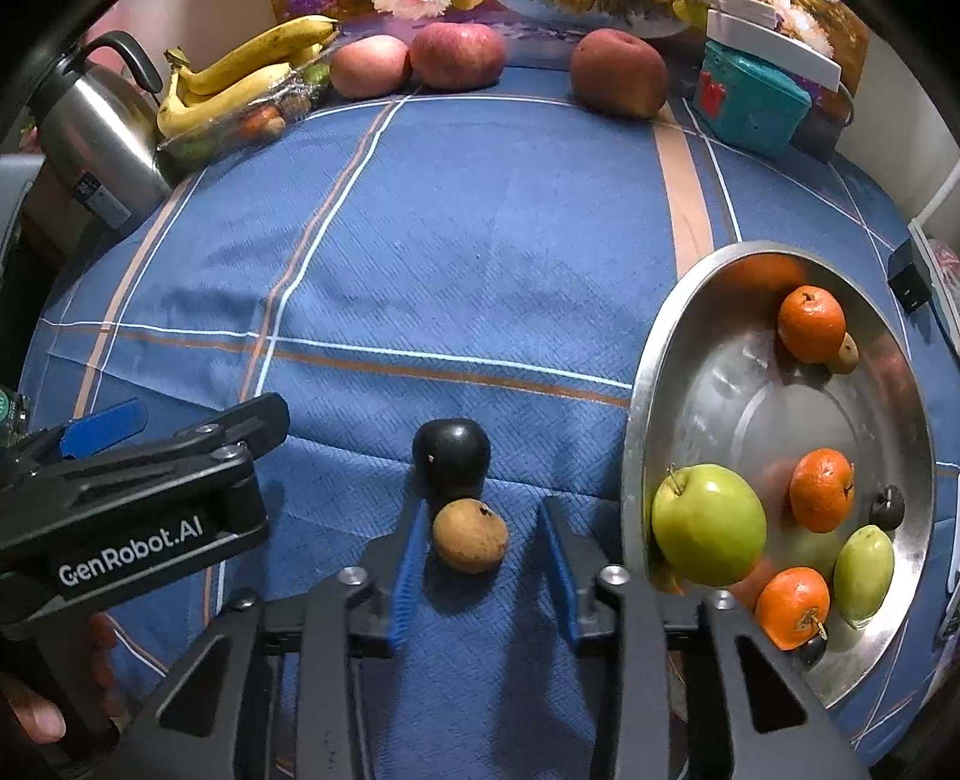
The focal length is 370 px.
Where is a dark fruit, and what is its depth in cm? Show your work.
Position in the image: (451, 450)
Opposite edges: (450, 419), (453, 499)
Span in pixels = sqrt((453 - 450)**2 + (499 - 419)**2) = 80 px
Real span ~ 2.7 cm
Distance = focal length * real span / span in pixels = 370 * 2.7 / 80 = 12.5 cm
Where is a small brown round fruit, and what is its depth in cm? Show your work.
Position in the image: (471, 537)
Opposite edges: (440, 510), (498, 563)
Span in pixels = sqrt((498 - 440)**2 + (563 - 510)**2) = 79 px
Real span ~ 2.6 cm
Distance = focal length * real span / span in pixels = 370 * 2.6 / 79 = 12.2 cm
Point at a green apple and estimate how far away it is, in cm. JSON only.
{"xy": [708, 518], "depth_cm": 9.5}
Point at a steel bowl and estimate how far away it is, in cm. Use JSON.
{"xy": [721, 393], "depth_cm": 13.8}
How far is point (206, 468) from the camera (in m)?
0.07
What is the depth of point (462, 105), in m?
0.20
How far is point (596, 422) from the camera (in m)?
0.14
